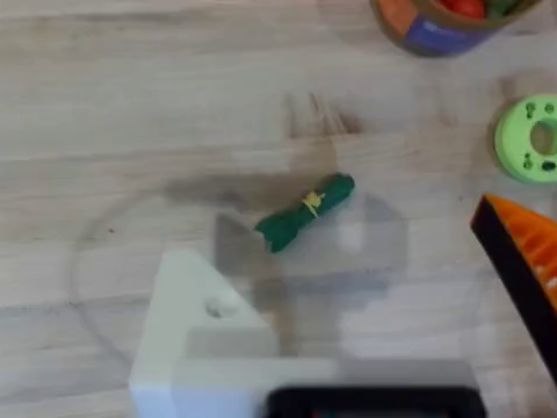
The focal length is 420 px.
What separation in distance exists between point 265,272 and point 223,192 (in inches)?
3.51

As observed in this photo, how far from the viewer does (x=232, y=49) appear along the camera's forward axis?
0.441 meters

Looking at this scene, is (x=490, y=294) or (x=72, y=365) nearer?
(x=72, y=365)

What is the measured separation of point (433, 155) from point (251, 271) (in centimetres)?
22.2

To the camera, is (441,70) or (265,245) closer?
(265,245)

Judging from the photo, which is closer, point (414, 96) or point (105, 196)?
point (105, 196)

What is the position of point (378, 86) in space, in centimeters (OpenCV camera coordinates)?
(10.5, -12.8, 44.5)

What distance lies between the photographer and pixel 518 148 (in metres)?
0.422

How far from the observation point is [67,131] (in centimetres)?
41.7

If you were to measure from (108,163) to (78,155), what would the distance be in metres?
0.030

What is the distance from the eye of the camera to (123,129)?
1.382 feet

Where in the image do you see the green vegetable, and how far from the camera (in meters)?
[305,214], 0.408 meters

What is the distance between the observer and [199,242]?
1.351 ft

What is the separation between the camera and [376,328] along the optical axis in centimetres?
41.4

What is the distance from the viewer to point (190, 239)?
1.350 ft

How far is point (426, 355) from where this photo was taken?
415mm

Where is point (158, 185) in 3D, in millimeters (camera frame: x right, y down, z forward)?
(-118, -23, 416)

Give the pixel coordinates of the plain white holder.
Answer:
[200, 331]

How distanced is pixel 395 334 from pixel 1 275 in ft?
1.247
